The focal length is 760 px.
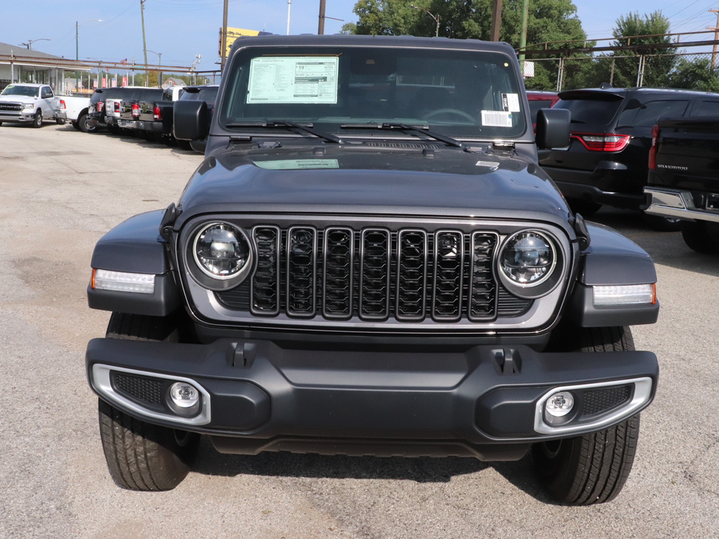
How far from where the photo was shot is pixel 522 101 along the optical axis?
3824 millimetres

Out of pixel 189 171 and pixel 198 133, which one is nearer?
pixel 198 133

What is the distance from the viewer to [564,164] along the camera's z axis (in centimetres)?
960

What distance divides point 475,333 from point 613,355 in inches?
18.6

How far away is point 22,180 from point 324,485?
11.6 meters

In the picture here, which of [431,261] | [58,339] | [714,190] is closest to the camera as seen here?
[431,261]

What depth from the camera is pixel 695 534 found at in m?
2.91

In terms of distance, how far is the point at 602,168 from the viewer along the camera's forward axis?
915cm

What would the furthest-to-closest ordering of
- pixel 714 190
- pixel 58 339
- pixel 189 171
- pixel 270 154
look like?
1. pixel 189 171
2. pixel 714 190
3. pixel 58 339
4. pixel 270 154

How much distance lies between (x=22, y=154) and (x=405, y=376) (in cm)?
1743

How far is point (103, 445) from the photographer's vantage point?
2.90m

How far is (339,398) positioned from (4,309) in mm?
4191

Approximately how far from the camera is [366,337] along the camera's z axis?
2.56 meters

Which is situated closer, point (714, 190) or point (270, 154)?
point (270, 154)

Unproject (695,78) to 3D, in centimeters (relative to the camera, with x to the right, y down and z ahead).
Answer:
(1023, -583, 2311)

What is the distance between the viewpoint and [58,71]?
49.7 metres

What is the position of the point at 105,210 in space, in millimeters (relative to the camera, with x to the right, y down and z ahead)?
(-3369, -779, 10055)

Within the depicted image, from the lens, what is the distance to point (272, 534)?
2.85 metres

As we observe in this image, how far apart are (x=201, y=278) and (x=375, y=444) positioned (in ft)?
2.64

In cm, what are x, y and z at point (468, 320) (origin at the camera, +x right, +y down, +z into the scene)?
(37, 17, 255)

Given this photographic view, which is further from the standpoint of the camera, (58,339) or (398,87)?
(58,339)

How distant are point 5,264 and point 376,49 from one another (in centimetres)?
479

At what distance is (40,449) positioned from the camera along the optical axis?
344 centimetres
